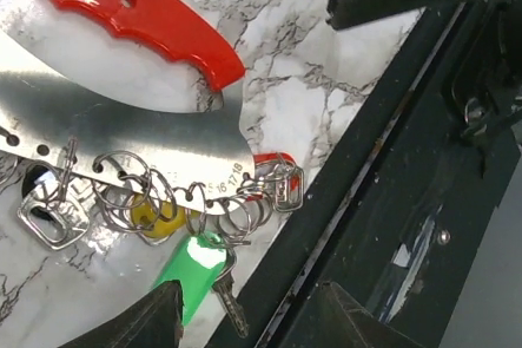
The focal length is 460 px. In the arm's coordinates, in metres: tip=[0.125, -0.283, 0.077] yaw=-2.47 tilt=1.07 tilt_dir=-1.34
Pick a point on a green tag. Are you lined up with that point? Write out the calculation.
Green tag: pixel (197, 263)
Where the gripper would land if lowered vertically: (163, 282)
Error right in the picture: about 0.013 m
Error up in the picture: about 0.008 m
Picture right, in the arm's axes = (cos(yaw), sin(yaw)) = (cos(-2.47), sin(-2.47)) = (-0.783, -0.622)
Picture up, in the arm's axes = (-sin(yaw), cos(yaw)) = (0.622, -0.783)
Move = error right * picture right + error up * picture up = 0.013 * (-0.783, -0.622) + 0.008 * (0.622, -0.783) = (-0.005, -0.014) m
Goal = tip + move = (0.125, -0.283) + (-0.005, -0.014) = (0.120, -0.297) m
Distance to move = sqrt((-0.005)^2 + (-0.014)^2) = 0.015 m
Lined up (within 0.02 m)? 0.015 < 0.02, so yes
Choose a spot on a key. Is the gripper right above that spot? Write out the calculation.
Key: pixel (223, 287)
Where the gripper would land if lowered vertically: (163, 282)
Error right in the picture: about 0.030 m
Error up in the picture: about -0.004 m
Picture right, in the arm's axes = (cos(yaw), sin(yaw)) = (cos(-2.47), sin(-2.47)) = (-0.783, -0.622)
Picture up, in the arm's axes = (-sin(yaw), cos(yaw)) = (0.622, -0.783)
Move = error right * picture right + error up * picture up = 0.030 * (-0.783, -0.622) + (-0.004) * (0.622, -0.783) = (-0.026, -0.016) m
Goal = tip + move = (0.125, -0.283) + (-0.026, -0.016) = (0.099, -0.299) m
Distance to move = sqrt((-0.026)^2 + (-0.016)^2) = 0.031 m
Lined up (within 0.02 m)? 0.031 >= 0.02, so no
